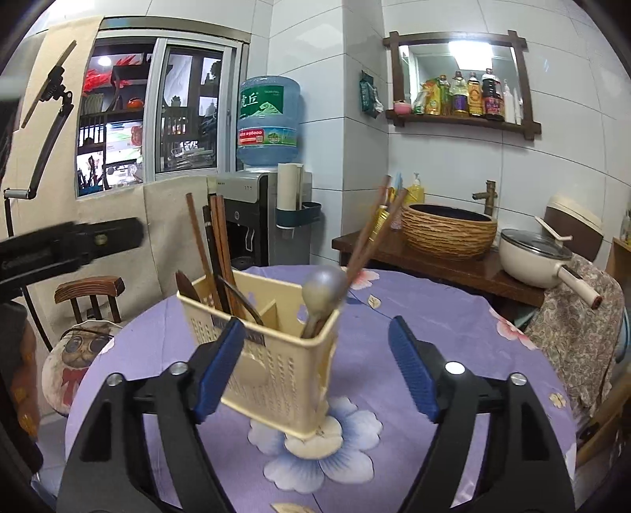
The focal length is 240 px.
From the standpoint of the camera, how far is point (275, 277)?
1.864 ft

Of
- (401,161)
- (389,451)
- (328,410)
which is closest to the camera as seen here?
(389,451)

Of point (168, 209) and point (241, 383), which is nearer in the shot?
point (241, 383)

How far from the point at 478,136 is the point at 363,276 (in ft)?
2.881

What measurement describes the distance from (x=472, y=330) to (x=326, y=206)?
0.758 m

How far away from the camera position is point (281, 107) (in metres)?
0.804

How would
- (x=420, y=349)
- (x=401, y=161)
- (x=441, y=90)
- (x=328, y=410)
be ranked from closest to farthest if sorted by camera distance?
(x=420, y=349) → (x=328, y=410) → (x=441, y=90) → (x=401, y=161)

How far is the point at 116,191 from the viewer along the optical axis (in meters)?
0.679

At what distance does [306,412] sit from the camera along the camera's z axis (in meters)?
0.187

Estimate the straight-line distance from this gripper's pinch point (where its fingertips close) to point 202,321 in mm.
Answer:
117

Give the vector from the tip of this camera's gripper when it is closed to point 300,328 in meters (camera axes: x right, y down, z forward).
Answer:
(-0.016, 0.035, 0.101)

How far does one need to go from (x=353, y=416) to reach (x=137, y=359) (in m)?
0.325

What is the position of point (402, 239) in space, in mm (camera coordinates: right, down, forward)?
(352, -62, 934)

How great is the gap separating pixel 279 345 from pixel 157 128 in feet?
3.458

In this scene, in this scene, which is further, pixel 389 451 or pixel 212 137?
pixel 212 137

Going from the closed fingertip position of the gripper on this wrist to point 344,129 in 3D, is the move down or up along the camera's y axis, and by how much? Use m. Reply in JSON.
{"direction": "up", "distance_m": 0.518}

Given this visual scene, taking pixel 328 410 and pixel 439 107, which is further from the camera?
pixel 439 107

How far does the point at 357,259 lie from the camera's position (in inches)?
7.45

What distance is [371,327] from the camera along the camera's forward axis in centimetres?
40.1

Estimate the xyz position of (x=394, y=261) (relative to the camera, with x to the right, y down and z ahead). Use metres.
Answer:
(0.262, 0.023, 0.769)

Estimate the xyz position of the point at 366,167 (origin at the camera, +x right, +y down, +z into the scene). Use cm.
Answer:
(22.6, -38.5, 101.4)

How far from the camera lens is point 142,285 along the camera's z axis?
83.4cm

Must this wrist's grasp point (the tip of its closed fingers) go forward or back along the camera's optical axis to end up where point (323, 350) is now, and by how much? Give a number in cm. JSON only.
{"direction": "forward", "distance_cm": 4.1}

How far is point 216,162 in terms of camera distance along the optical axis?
1.019m

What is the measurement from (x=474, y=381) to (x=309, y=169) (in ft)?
3.360

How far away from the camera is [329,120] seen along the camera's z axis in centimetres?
86.8

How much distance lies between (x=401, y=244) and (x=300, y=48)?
1.010 metres
